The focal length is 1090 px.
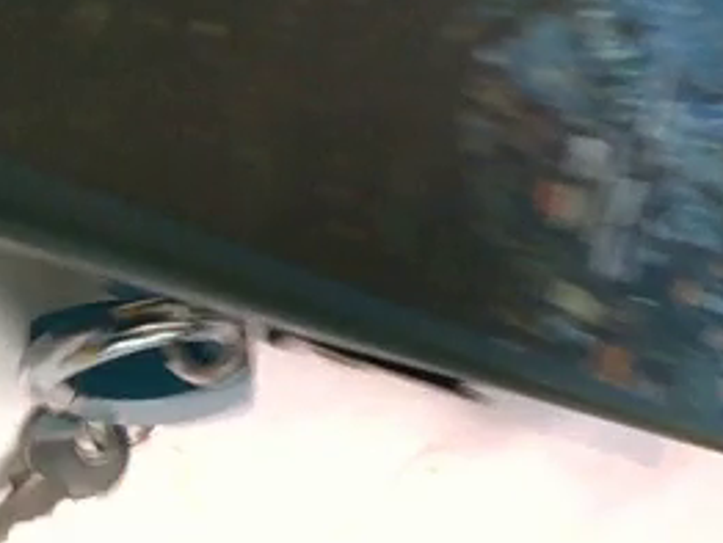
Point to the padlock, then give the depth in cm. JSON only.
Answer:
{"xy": [139, 365], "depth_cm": 14.1}

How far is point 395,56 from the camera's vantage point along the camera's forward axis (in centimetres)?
6.6

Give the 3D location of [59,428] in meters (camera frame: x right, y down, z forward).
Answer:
(-0.040, 0.021, 0.145)

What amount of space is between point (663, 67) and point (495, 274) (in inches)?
1.19

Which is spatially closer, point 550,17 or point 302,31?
point 302,31

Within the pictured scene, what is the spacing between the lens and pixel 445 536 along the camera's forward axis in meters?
0.238

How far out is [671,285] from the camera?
4.22 inches

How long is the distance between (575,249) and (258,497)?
4.23 inches

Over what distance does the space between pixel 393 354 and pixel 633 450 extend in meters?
0.268

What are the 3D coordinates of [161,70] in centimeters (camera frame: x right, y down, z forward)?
(-0.9, -0.9, 5.2)

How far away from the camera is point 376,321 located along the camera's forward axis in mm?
69

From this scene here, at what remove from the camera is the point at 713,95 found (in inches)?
4.22

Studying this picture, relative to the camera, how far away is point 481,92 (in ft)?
0.243

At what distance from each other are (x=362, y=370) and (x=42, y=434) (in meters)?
0.072

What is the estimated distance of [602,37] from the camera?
8.6 cm

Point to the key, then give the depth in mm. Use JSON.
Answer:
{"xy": [23, 497], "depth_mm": 143}

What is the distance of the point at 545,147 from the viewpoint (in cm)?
8.2

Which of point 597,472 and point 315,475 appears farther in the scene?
point 597,472

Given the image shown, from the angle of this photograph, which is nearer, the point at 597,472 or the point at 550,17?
the point at 550,17
